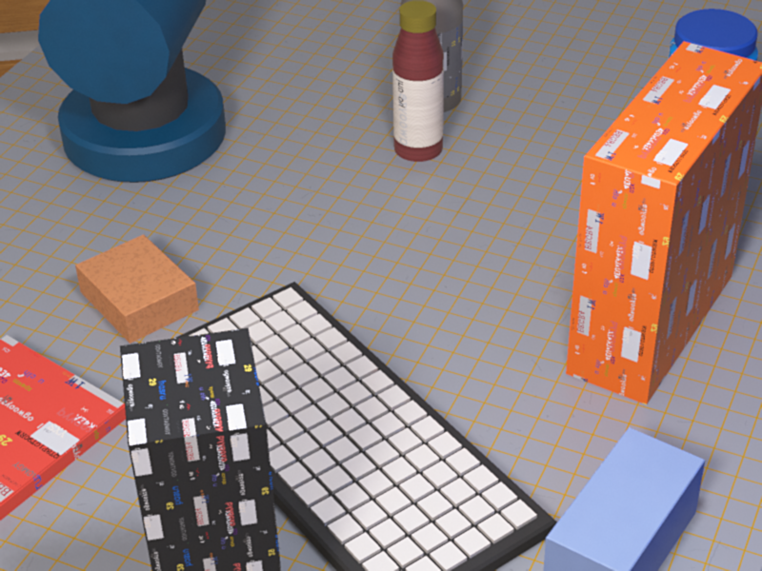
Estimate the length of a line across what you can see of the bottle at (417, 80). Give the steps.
Physical size ≈ 4.2 cm
Endpoints: (392, 80), (443, 80)
Apparent size = 443 - 392 = 51 px
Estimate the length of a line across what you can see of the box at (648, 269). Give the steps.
Physical size ≈ 25.1 cm
Endpoints: (626, 396), (688, 43)
Apparent size = √((688 - 626)² + (396 - 43)²) = 358 px
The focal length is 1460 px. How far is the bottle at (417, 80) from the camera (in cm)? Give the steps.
Distance from the camera = focal length × physical size / apparent size = 1460 × 4.2 / 51 = 120.2 cm
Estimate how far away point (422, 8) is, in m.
1.186
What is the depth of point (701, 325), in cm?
108.8
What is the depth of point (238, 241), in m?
1.177
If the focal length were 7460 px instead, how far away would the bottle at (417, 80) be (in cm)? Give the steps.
Distance from the camera = focal length × physical size / apparent size = 7460 × 4.2 / 51 = 614.4 cm
